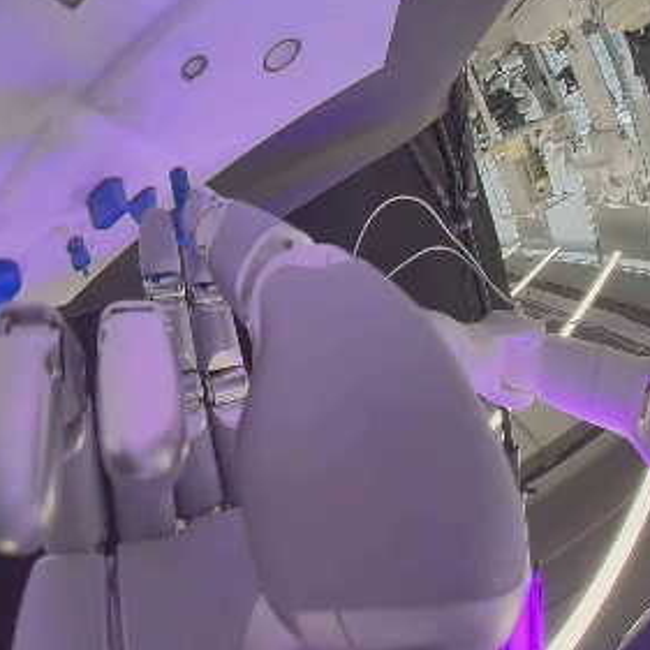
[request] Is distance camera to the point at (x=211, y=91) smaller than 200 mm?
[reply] yes
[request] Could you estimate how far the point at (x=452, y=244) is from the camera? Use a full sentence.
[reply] The point at (x=452, y=244) is at a depth of 675 mm.
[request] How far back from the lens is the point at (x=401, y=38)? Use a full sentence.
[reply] Along the camera's viewing axis, the point at (x=401, y=38) is 203 mm out.
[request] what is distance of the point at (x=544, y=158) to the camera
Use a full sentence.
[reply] The point at (x=544, y=158) appears at a camera distance of 2686 mm.
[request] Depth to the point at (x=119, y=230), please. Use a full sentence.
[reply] The estimated depth of the point at (x=119, y=230) from the camera is 218 mm.
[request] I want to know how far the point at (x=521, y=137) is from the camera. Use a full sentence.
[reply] Relative to the camera, the point at (x=521, y=137) sits at a depth of 2577 mm.
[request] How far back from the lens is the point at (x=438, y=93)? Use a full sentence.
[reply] The point at (x=438, y=93) has a depth from the camera of 401 mm.
